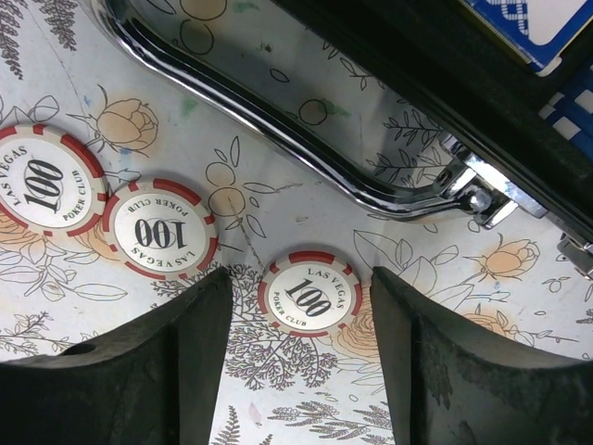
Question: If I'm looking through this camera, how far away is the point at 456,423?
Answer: 66 millimetres

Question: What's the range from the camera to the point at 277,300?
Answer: 156 millimetres

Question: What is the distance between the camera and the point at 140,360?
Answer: 69 millimetres

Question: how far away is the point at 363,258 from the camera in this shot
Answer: 148 millimetres

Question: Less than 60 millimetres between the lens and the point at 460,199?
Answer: nope

